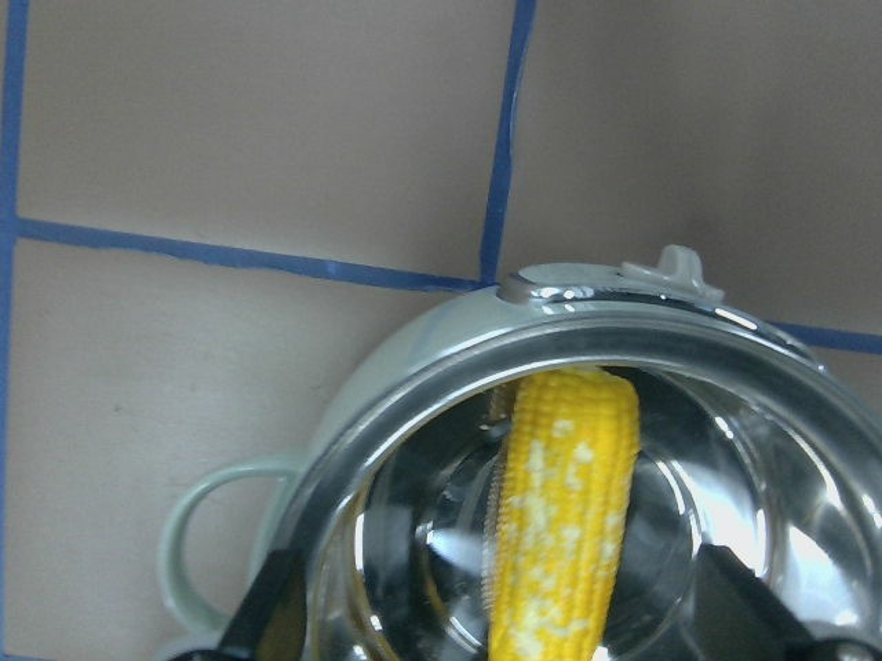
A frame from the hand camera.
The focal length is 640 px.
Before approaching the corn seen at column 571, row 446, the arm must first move 35 millimetres to the right and 5 millimetres up.
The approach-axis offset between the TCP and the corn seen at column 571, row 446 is 84 millimetres.
